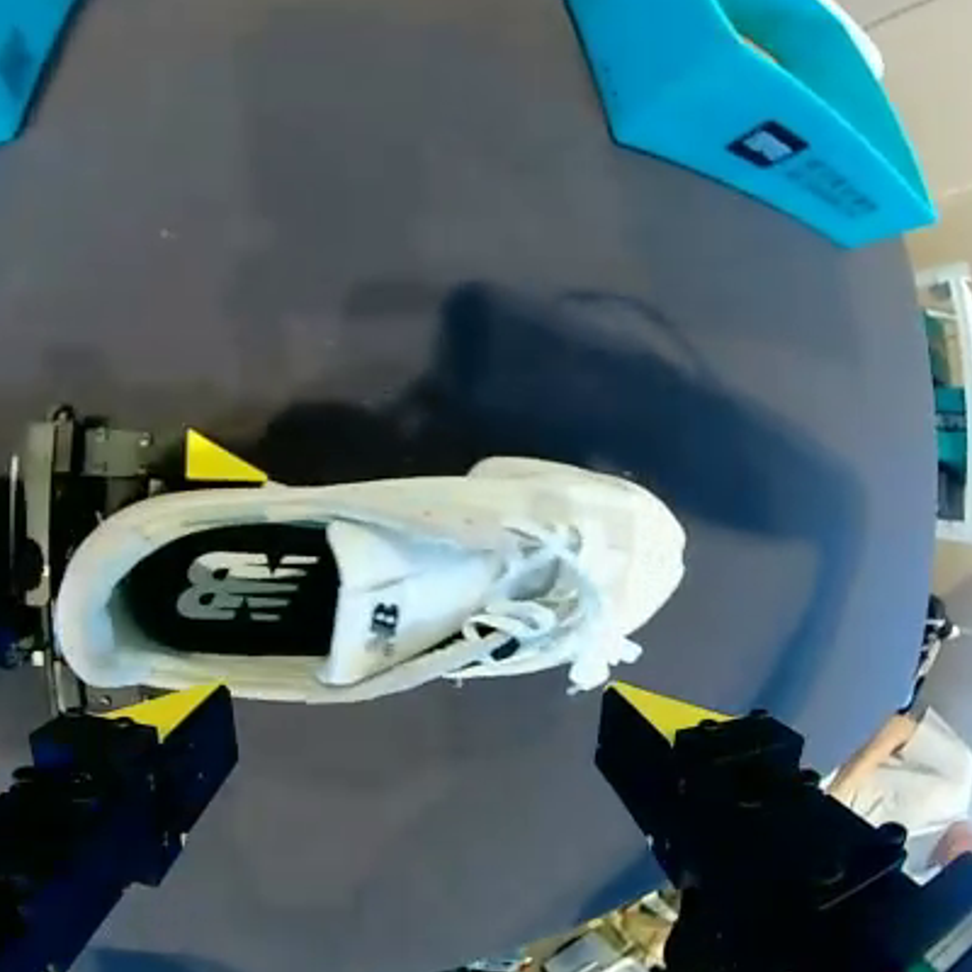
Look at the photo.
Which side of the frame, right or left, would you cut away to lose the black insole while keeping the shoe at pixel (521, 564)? Left
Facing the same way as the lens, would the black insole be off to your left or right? Left
